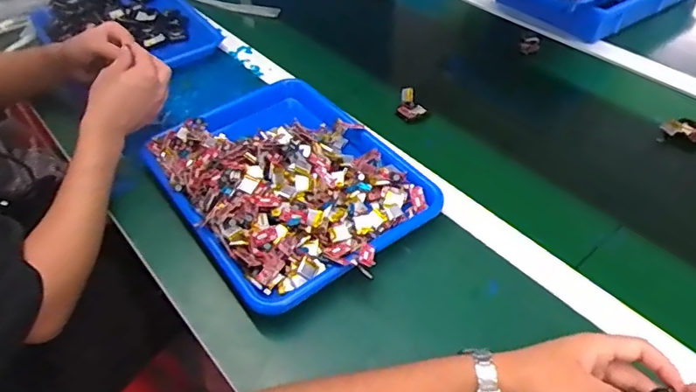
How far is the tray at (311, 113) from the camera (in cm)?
64.0
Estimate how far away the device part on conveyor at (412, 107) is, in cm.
75.4
